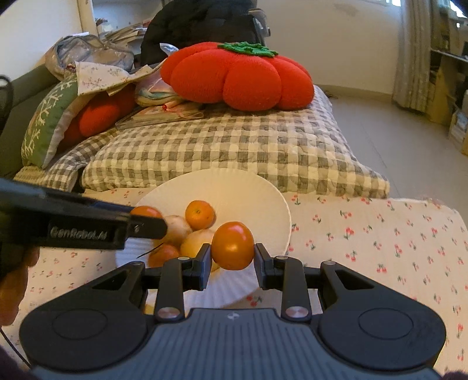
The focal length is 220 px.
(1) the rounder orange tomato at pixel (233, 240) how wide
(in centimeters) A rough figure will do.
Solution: I'd estimate 3 centimeters.
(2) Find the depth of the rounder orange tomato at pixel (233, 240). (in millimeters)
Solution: About 133 millimeters.
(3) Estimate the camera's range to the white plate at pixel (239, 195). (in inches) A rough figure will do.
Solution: 11 inches.
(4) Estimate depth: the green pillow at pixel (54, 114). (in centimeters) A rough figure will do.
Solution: It's roughly 39 centimeters from the lens.
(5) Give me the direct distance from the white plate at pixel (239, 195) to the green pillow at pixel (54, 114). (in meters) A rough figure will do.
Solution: About 0.53 meters, straight-line.
